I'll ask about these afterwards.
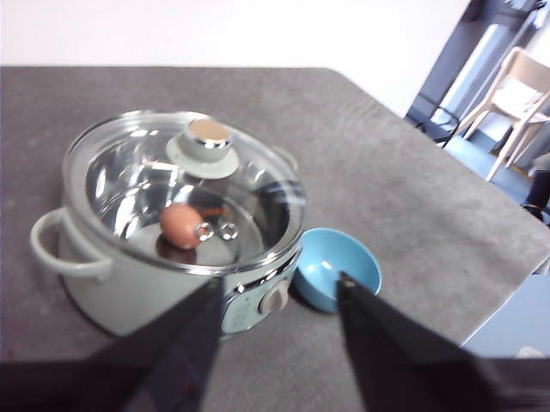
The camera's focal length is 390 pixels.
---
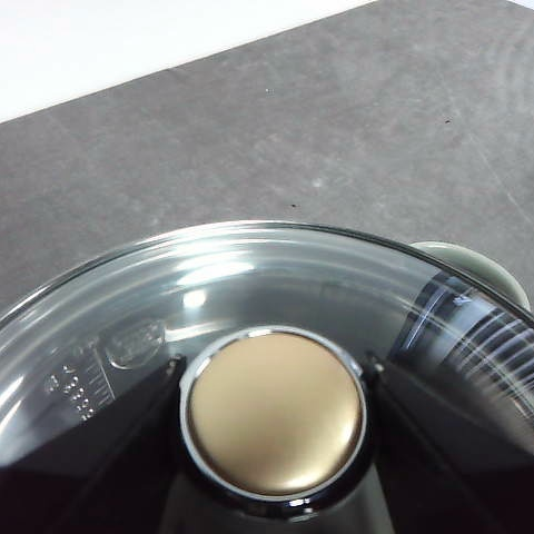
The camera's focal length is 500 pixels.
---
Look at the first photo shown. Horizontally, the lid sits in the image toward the left.
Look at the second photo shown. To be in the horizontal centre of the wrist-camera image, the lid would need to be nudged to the left.
